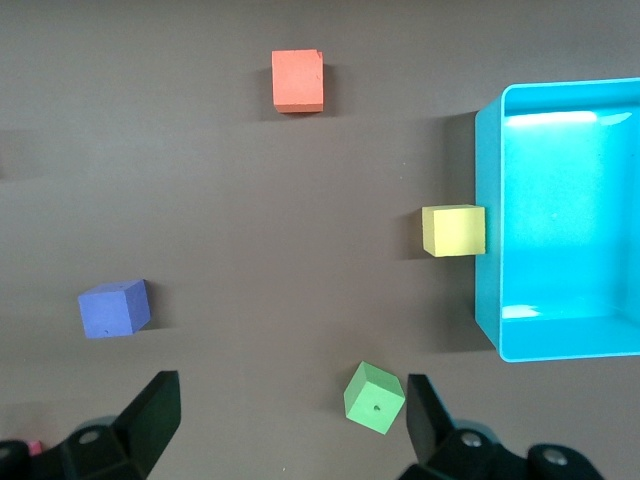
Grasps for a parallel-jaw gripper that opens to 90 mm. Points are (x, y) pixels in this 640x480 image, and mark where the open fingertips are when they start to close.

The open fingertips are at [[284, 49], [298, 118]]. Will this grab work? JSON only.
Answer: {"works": true}

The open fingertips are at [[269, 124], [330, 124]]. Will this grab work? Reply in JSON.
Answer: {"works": false, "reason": "misses"}

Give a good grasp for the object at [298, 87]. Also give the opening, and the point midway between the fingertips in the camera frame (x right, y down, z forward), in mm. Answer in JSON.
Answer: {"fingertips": [[267, 85], [330, 83]], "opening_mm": 78, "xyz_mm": [-29, -196, 481]}

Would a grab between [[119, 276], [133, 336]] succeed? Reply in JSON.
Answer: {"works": true}

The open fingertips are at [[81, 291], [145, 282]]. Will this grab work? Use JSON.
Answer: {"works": true}

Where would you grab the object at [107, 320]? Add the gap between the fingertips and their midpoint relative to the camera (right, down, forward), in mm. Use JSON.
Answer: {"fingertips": [[94, 284], [141, 331]], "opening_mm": 90, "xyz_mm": [-280, 91, 527]}

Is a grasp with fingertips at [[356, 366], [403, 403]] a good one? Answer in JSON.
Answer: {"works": true}

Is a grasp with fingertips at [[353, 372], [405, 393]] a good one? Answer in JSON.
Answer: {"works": true}

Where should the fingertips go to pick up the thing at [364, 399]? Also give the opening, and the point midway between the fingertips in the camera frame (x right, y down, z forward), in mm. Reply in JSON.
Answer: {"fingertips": [[340, 391], [402, 400]], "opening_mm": 90, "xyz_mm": [70, 220, 549]}

